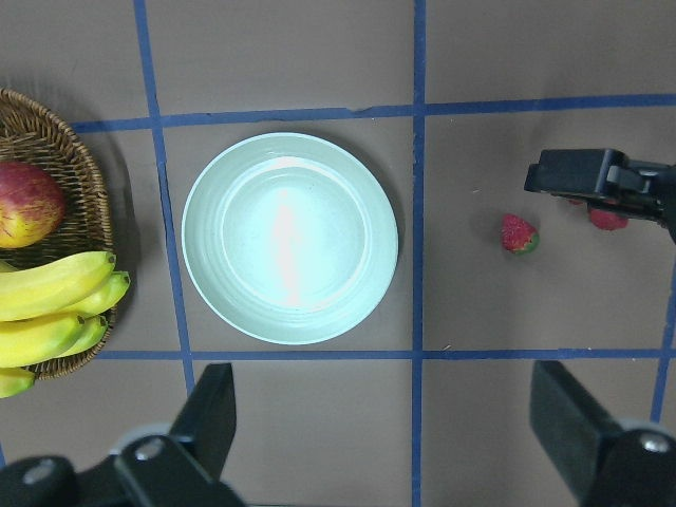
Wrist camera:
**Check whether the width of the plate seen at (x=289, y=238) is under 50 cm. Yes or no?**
Yes

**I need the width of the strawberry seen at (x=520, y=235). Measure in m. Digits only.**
0.030

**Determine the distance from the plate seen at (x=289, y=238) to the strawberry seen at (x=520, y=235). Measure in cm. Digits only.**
20.7

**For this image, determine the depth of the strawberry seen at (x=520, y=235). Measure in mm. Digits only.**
429

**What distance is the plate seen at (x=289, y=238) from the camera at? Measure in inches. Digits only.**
18.3

